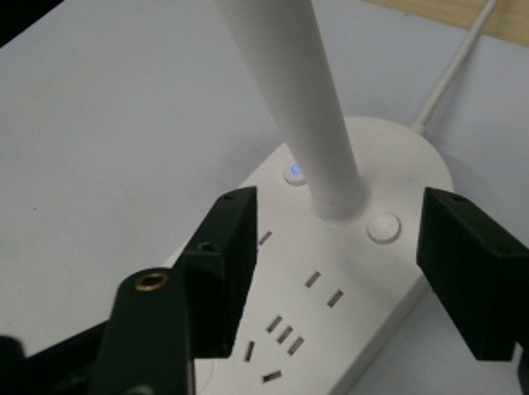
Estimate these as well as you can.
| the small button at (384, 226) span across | 1.4 centimetres |
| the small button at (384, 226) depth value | 16.2 centimetres |
